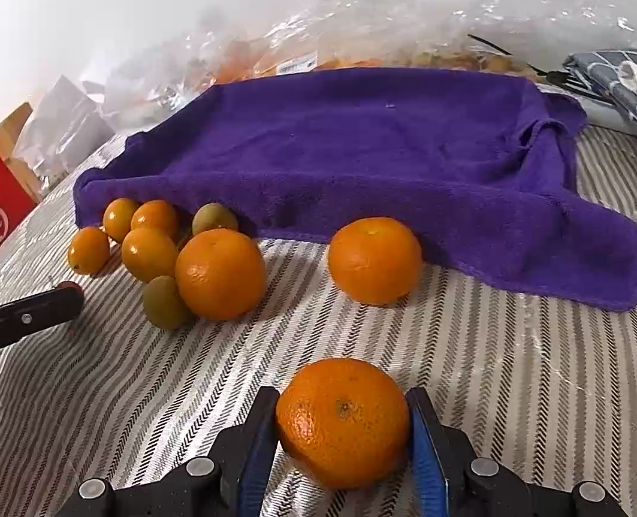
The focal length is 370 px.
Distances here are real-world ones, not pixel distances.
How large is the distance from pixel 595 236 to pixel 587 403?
70 millimetres

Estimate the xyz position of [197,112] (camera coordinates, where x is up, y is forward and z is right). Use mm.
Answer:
(159, 361, -130)

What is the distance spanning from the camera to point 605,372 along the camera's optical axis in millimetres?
108

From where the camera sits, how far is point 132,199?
23.9 cm

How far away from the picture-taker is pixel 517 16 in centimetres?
26.5

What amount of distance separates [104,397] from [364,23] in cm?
43.9

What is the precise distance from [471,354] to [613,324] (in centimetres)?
7.1

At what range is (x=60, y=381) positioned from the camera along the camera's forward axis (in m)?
0.162

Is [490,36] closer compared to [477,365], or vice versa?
[477,365]

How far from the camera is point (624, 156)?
0.713 feet

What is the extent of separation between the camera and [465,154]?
0.227 m

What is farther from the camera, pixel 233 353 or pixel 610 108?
pixel 610 108

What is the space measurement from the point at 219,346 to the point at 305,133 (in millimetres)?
201

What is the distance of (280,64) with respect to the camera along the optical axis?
0.425 metres

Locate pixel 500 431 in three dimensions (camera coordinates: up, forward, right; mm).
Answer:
(-58, 106, 63)

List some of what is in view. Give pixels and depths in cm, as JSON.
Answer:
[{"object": "mandarin", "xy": [343, 423], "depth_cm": 9.0}]

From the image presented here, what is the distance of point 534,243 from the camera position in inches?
5.37

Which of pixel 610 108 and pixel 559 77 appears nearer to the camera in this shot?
pixel 610 108
